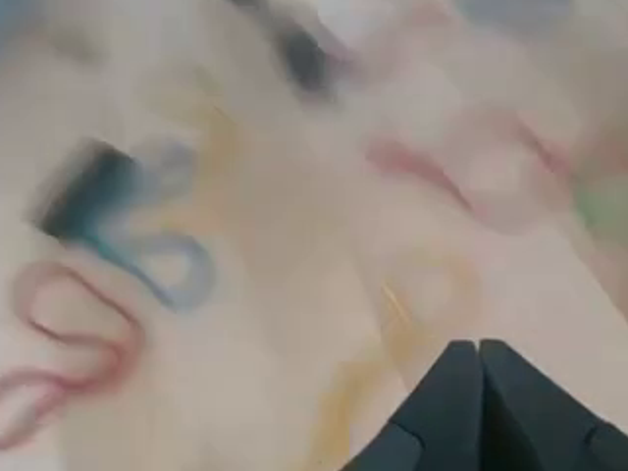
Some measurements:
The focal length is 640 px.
* **the spot at (40, 2) z-depth:** 53 centimeters
* **the spot at (32, 16) camera range:** 52 centimeters
* **the spot at (87, 285) camera depth:** 33 centimeters
* **further back: the spot at (104, 360) or the spot at (224, 12):** The spot at (224, 12)
* **distance from the spot at (348, 385) to the spot at (538, 118):** 17 centimeters
* **est. distance the spot at (224, 12) to the spot at (40, 2):** 16 centimeters
